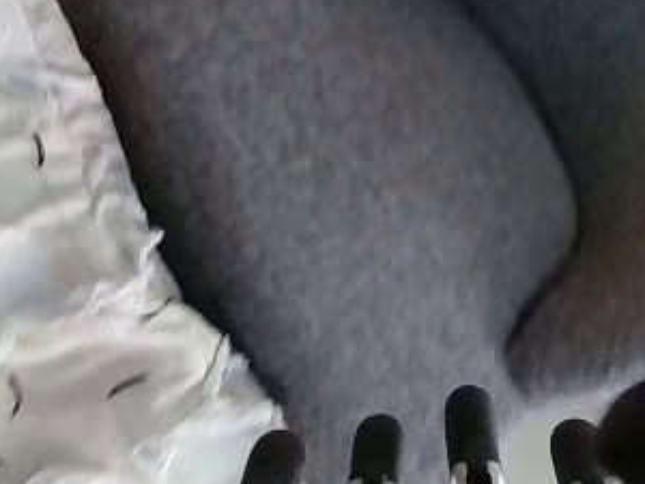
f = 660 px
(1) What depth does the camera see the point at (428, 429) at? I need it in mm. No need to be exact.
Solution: Looks like 462 mm.
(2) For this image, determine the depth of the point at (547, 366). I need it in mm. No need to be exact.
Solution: 529 mm from the camera.
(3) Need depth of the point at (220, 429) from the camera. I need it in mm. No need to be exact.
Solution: Its depth is about 400 mm.
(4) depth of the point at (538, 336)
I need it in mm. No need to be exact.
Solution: Roughly 552 mm from the viewpoint.
